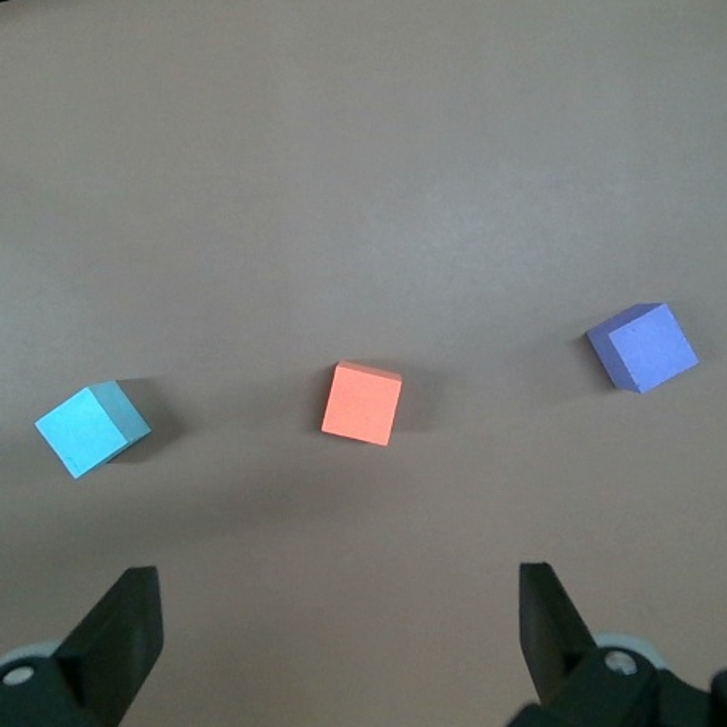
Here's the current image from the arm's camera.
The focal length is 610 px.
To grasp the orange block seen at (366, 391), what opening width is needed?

approximately 2.3in

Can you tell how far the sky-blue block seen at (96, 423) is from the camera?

approximately 20.8in

